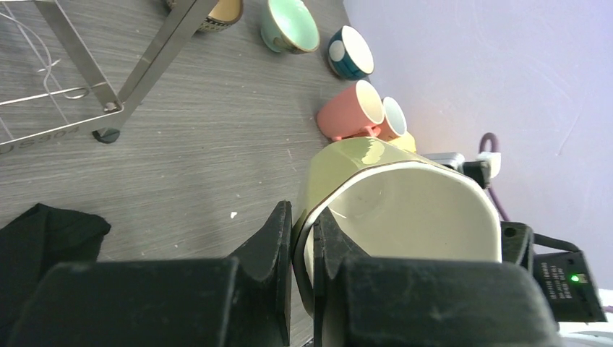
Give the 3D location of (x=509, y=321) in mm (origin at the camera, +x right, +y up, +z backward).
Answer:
(20, -14, -30)

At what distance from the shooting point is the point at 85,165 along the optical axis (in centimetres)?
29.5

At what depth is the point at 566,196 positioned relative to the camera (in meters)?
0.605

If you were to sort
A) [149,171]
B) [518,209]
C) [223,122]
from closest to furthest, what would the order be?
[149,171] → [223,122] → [518,209]

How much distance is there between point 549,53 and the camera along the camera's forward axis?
0.601 meters

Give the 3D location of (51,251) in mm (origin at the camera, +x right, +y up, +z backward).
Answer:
(-188, -56, -229)

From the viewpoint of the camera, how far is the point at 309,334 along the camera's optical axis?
0.425 metres

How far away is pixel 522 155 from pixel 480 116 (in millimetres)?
117

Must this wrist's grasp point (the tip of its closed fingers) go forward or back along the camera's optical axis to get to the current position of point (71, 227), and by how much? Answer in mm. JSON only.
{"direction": "forward", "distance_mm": 88}

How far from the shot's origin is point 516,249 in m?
0.205

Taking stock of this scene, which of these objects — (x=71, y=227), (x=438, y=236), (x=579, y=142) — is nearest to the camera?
(x=438, y=236)

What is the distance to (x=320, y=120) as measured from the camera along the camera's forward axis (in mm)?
579

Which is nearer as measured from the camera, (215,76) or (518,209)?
(215,76)

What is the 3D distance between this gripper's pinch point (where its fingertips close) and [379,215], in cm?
5.6

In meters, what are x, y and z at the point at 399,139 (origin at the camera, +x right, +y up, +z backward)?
(0.195, 0.074, -0.654)

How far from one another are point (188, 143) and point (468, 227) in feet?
1.090

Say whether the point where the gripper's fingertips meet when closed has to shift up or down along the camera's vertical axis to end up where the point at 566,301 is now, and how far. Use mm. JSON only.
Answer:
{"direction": "down", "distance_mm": 82}

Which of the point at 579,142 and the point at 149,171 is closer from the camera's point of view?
the point at 149,171

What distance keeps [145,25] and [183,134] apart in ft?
0.483

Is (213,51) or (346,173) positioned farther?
(213,51)

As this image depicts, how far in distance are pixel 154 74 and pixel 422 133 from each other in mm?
670

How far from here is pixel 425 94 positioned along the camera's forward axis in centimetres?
75.9

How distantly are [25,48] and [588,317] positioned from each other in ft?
1.742

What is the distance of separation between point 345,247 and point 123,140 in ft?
1.038

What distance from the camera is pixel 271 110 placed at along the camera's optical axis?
19.91 inches

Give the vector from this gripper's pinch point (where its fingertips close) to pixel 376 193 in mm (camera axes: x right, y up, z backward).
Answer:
(43, 7, -32)

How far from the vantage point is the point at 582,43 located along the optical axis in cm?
57.0
